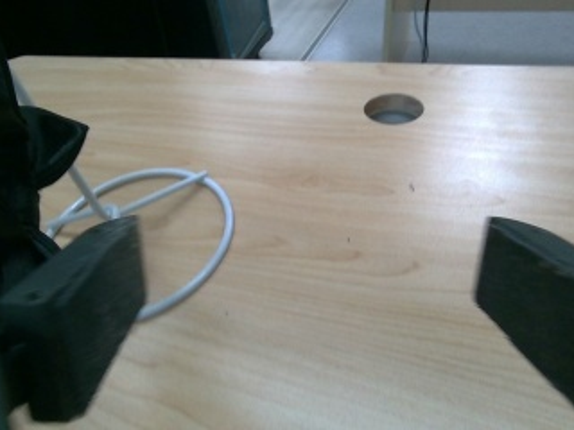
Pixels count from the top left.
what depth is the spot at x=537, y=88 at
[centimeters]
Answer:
Close to 32.7 centimeters.
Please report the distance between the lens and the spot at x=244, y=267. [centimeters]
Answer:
Maybe 23.5 centimeters.
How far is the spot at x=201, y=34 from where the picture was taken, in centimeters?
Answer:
Roughly 141.1 centimeters from the viewpoint.
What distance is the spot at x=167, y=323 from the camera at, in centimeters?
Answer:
The camera is 21.5 centimeters from the spot at x=167, y=323.
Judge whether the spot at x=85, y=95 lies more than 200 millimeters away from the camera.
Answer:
yep
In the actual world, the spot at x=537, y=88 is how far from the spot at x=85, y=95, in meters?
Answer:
Around 0.449 meters, point to point.
